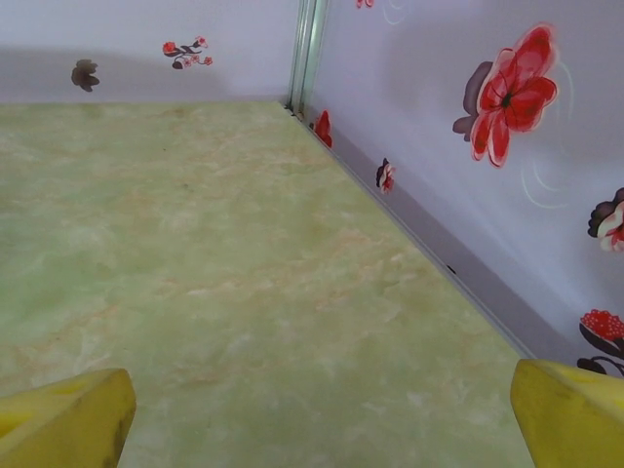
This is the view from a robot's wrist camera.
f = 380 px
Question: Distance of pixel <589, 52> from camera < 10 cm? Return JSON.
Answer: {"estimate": false}

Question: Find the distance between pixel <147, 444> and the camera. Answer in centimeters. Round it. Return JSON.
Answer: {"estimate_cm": 20}

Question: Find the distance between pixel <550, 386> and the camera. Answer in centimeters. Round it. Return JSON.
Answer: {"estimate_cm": 8}

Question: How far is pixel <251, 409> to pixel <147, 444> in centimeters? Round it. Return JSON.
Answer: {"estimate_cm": 6}

